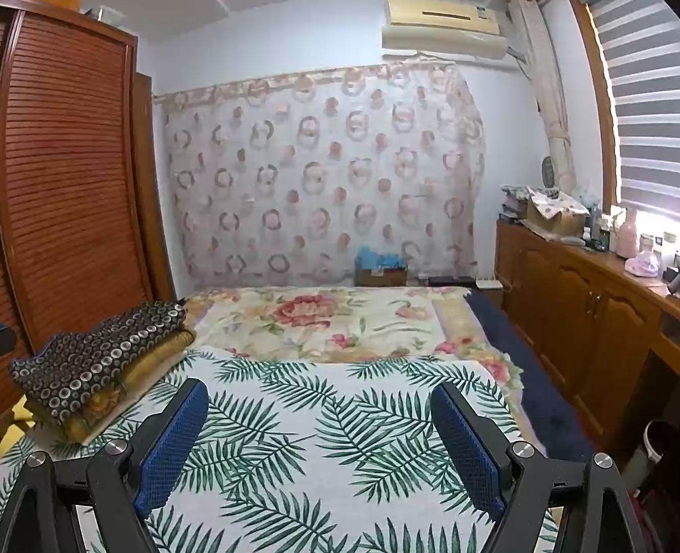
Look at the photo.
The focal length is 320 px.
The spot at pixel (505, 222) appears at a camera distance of 197 cm.
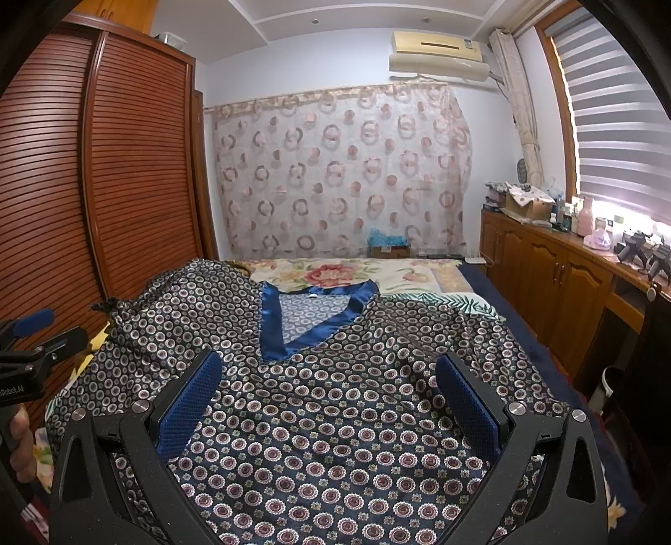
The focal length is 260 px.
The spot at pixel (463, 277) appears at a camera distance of 122 cm.
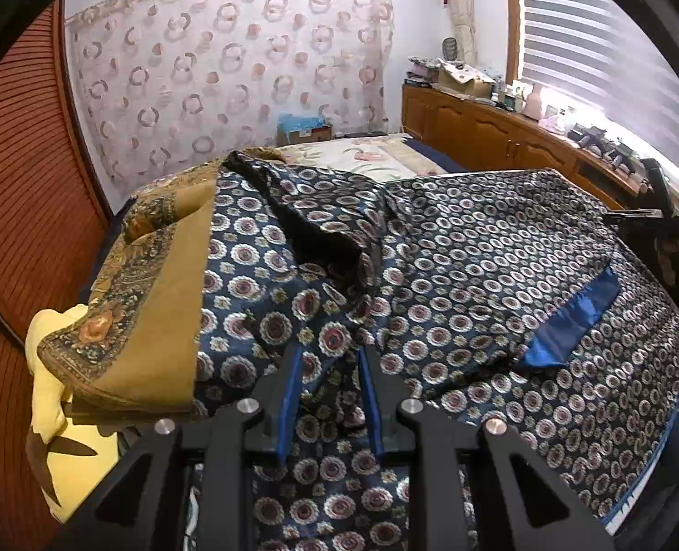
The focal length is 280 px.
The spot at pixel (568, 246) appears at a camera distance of 26 cm.
